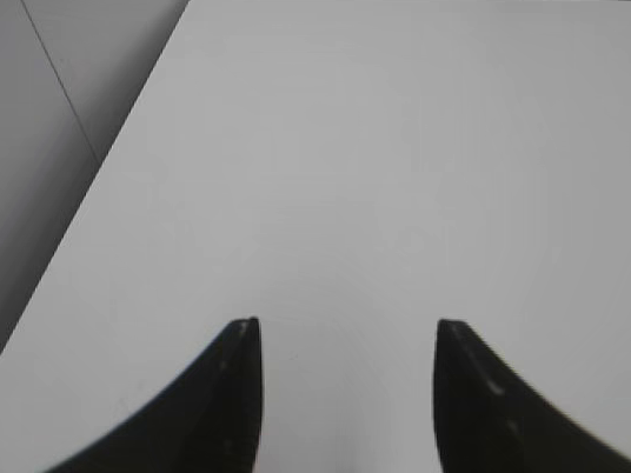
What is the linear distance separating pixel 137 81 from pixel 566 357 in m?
0.486

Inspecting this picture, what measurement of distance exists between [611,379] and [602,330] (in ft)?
0.111

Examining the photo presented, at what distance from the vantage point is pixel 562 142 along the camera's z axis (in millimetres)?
482

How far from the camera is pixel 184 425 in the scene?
0.082 m

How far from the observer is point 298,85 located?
555 millimetres

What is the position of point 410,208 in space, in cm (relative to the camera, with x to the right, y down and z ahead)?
(7.3, -2.1, 44.5)

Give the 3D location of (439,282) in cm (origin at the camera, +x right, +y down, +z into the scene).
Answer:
(8.6, 3.2, 40.1)

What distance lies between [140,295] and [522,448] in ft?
1.207

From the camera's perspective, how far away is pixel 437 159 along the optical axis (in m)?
0.479

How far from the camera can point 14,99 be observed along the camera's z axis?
17.76 inches

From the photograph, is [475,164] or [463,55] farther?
[463,55]

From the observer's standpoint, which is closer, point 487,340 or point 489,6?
point 487,340

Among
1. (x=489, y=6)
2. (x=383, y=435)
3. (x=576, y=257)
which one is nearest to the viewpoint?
(x=383, y=435)

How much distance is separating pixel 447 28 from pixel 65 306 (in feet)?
1.489

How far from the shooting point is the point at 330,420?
0.346 metres

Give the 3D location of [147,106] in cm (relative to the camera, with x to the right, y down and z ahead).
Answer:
(-15.7, -12.2, 54.6)

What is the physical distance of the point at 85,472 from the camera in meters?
0.071

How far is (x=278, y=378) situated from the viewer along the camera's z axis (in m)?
0.365

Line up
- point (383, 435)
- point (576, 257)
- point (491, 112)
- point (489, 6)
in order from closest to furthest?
1. point (383, 435)
2. point (576, 257)
3. point (491, 112)
4. point (489, 6)

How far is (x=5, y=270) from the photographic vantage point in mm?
465

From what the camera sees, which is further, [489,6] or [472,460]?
[489,6]

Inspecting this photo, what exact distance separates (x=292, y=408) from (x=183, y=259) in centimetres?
14.1

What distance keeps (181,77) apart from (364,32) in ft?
0.645
